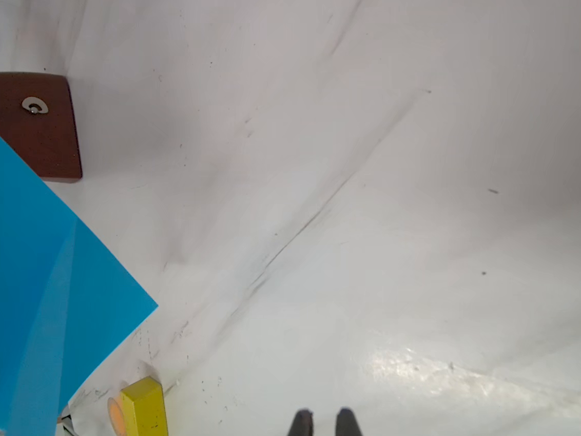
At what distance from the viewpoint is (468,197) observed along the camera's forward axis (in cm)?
13.7

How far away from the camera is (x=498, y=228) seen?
13.0cm

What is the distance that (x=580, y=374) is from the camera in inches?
4.61

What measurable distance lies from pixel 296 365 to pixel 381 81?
164 mm

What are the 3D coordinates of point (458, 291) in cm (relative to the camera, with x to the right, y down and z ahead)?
(7.4, 3.0, 14.4)

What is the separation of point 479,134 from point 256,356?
0.645 feet

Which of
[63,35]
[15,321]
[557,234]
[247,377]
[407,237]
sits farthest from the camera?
[63,35]

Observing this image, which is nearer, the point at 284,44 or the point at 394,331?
the point at 394,331

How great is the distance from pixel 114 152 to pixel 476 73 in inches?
12.93

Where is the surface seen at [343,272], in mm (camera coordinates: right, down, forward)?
(30, 28, 185)

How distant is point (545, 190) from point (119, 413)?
0.46m

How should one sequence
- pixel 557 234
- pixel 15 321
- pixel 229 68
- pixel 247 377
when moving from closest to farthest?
pixel 557 234 → pixel 15 321 → pixel 229 68 → pixel 247 377

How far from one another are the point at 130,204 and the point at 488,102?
1.039 ft

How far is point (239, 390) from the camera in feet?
0.88

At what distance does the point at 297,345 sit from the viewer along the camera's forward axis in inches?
8.55

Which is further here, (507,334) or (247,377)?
(247,377)

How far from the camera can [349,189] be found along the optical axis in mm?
176

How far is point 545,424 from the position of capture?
0.13 meters

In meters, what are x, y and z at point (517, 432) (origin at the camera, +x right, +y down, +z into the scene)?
(0.096, 0.085, 0.134)

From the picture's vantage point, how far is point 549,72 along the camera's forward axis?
0.374 ft

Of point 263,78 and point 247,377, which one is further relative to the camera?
point 247,377

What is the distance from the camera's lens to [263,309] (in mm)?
234
